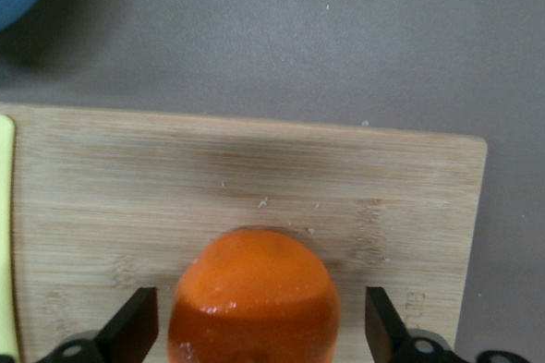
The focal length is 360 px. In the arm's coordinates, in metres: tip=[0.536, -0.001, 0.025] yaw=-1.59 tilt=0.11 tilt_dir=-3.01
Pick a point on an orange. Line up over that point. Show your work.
Orange: at (255, 305)
Going straight down, the gripper lands at: (262, 294)
Error right in the image ~ 0.000 m
Error up in the image ~ 0.014 m (as if seen from straight overhead; perspective puts the point's pixel below the landing spot)
Image right, in the arm's axes = (cos(yaw), sin(yaw)) = (cos(-1.59), sin(-1.59)) = (-0.019, -1.000)
Image up, in the arm's axes = (-sin(yaw), cos(yaw)) = (1.000, -0.019)
Move = error right * image right + error up * image up = 0.000 * (-0.019, -1.000) + 0.014 * (1.000, -0.019) = (0.014, 0.000) m
Target = tip + move = (0.536, -0.001) + (0.014, 0.000) = (0.550, -0.001) m
Length of the move = sqrt(0.014**2 + 0.000**2) = 0.014 m
Lined up before the move (within 0.02 m)? 0.014 < 0.02, so yes
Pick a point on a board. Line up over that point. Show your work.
Board: at (126, 194)
Going straight down, the gripper lands at: (262, 294)
Error right in the image ~ -0.067 m
Error up in the image ~ 0.043 m
Image right, in the arm's axes = (cos(yaw), sin(yaw)) = (cos(-1.59), sin(-1.59)) = (-0.019, -1.000)
Image up, in the arm's axes = (-sin(yaw), cos(yaw)) = (1.000, -0.019)
Move = error right * image right + error up * image up = -0.067 * (-0.019, -1.000) + 0.043 * (1.000, -0.019) = (0.044, 0.066) m
Target = tip + move = (0.536, -0.001) + (0.044, 0.066) = (0.580, 0.065) m
Length of the move = sqrt(0.044**2 + 0.066**2) = 0.079 m
Lined up before the move (within 0.02 m)? 0.079 >= 0.02, so no
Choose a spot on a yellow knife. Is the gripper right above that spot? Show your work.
Yellow knife: at (0, 240)
Going straight down, the gripper lands at: (262, 294)
Error right in the image ~ -0.127 m
Error up in the image ~ 0.023 m
Image right, in the arm's axes = (cos(yaw), sin(yaw)) = (cos(-1.59), sin(-1.59)) = (-0.019, -1.000)
Image up, in the arm's axes = (-sin(yaw), cos(yaw)) = (1.000, -0.019)
Move = error right * image right + error up * image up = -0.127 * (-0.019, -1.000) + 0.023 * (1.000, -0.019) = (0.025, 0.127) m
Target = tip + move = (0.536, -0.001) + (0.025, 0.127) = (0.561, 0.126) m
Length of the move = sqrt(0.025**2 + 0.127**2) = 0.129 m
Lined up (within 0.02 m)? 0.129 >= 0.02, so no
